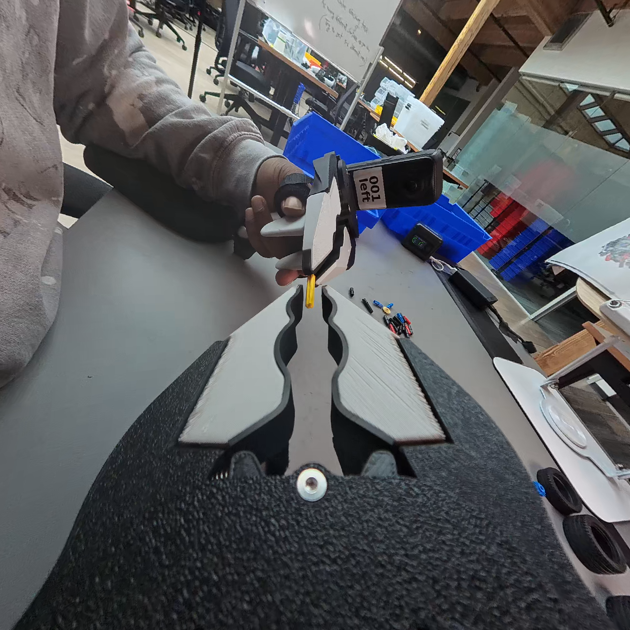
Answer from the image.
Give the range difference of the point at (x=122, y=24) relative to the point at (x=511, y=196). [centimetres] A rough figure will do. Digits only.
-418
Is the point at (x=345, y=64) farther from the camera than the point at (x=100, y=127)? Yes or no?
yes
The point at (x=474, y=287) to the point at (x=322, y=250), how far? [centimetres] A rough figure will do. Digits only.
55
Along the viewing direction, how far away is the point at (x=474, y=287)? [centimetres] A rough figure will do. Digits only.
59
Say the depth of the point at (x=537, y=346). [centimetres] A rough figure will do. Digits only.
286
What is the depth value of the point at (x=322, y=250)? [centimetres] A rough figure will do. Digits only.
17
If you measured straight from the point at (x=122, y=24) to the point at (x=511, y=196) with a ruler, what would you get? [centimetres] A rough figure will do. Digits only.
569
